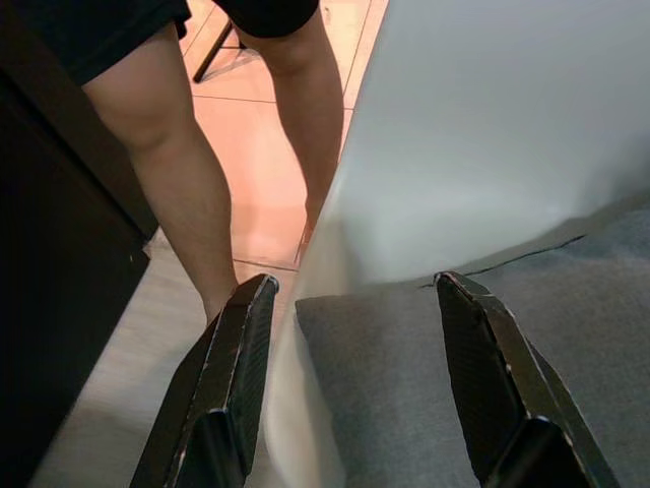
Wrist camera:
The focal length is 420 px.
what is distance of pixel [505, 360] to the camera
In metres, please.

Around 0.072 meters

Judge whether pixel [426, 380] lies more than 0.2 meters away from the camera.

Yes

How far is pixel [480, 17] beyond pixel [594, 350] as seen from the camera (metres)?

Around 0.073 meters

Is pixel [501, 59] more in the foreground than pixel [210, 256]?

Yes

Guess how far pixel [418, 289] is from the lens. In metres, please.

Around 0.331 meters

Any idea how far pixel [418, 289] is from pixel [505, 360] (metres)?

Around 0.262 meters

